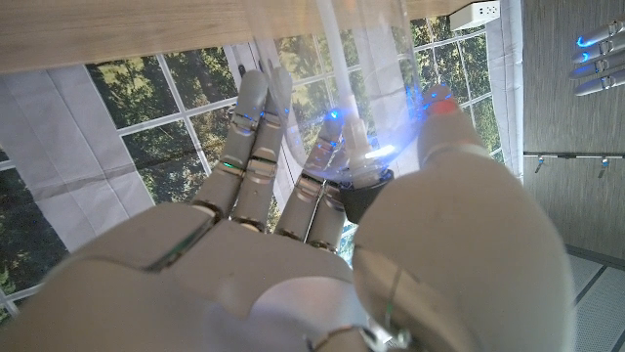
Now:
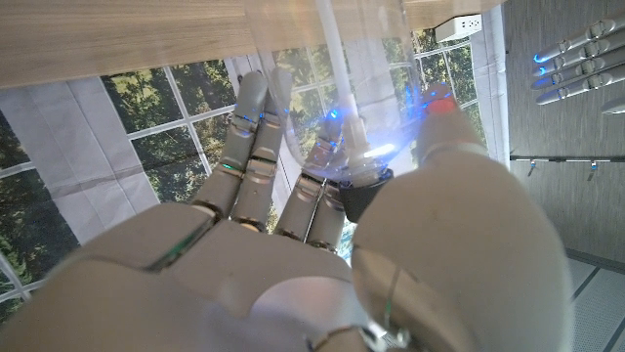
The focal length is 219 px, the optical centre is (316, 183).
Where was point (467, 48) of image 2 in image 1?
[482, 37]
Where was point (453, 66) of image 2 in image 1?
[467, 57]
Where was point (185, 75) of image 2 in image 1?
[180, 64]
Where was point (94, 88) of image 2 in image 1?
[78, 78]
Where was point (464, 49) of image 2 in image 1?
[479, 38]
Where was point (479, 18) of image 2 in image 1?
[497, 4]
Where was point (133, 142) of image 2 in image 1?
[124, 138]
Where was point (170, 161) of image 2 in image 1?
[165, 159]
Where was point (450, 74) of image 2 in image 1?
[464, 66]
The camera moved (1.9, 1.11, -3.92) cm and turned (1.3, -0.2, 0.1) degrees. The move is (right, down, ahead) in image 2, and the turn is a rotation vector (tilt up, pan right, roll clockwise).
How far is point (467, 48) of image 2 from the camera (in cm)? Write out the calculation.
In image 1: (482, 37)
Lens distortion: small, but non-square pixels can throw off triangulation
Estimated depth ~ 77.7 cm
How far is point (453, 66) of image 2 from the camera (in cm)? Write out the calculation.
In image 1: (467, 57)
Lens distortion: small, but non-square pixels can throw off triangulation
Estimated depth ~ 76.8 cm
